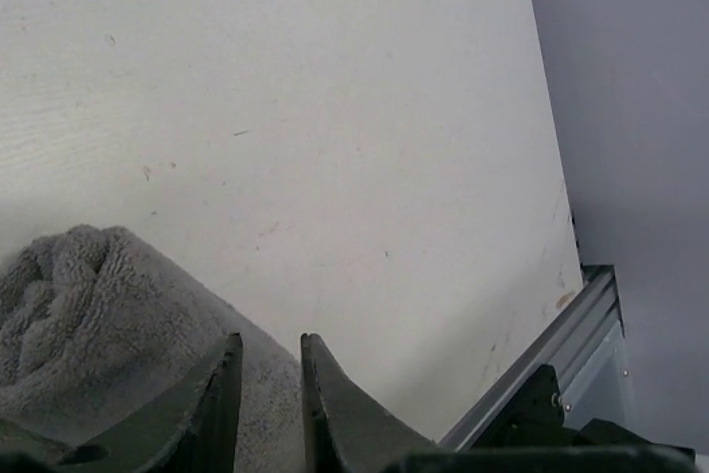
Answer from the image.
how far away is the grey towel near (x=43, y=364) from the camera in this shot
I need it in millimetres.
Answer: 181
Where is the grey towel left-right relative to the gripper fingers, and how far? I need it in millimetres. Count right as positive.
Answer: -82
